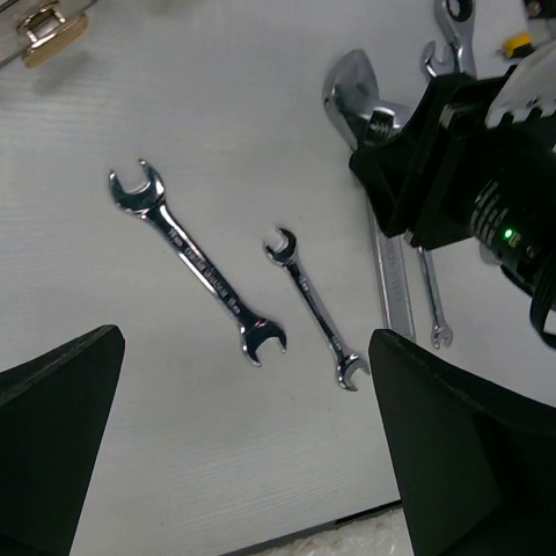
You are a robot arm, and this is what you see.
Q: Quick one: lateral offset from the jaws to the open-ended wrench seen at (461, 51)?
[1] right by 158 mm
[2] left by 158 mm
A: [1]
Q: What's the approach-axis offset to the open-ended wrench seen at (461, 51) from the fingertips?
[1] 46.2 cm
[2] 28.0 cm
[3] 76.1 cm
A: [2]
